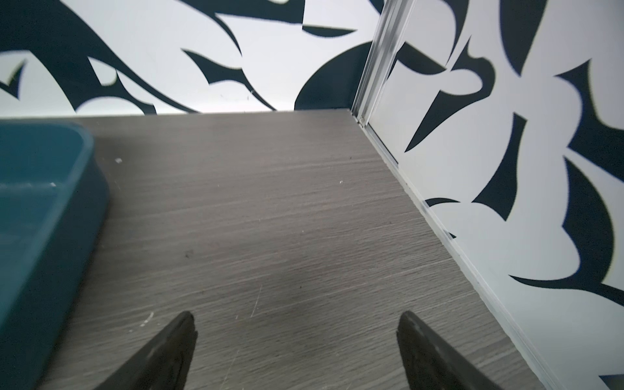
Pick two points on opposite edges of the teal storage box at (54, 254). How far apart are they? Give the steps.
Actual span ≈ 18.7 cm
Edge pixels: (54, 124), (54, 343)
Apparent span = 343 - 124 = 219 px
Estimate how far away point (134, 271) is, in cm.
21.2
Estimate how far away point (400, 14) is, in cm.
37.6
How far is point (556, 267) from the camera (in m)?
0.232
